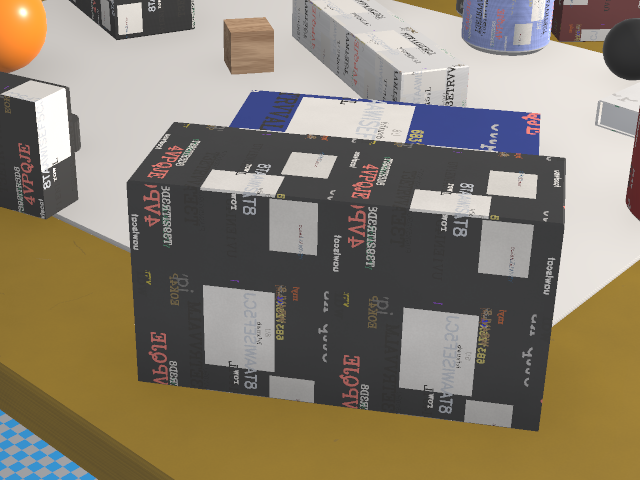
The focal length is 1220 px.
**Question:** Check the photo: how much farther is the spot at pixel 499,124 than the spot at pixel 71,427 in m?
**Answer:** About 0.218 metres.

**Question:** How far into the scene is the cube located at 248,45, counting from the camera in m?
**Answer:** Somewhere near 0.840 metres.

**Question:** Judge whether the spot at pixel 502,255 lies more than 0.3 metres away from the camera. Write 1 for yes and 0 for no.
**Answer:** 1

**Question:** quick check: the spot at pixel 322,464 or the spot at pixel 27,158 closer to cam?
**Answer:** That's the spot at pixel 322,464.

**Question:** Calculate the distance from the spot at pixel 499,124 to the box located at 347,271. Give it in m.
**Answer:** Best guess: 0.274 metres.

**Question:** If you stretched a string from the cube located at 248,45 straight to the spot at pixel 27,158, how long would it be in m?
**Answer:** ~0.249 metres

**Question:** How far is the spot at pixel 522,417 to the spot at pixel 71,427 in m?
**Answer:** My estimate is 0.184 metres.

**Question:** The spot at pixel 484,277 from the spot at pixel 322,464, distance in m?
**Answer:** Approximately 0.096 metres.

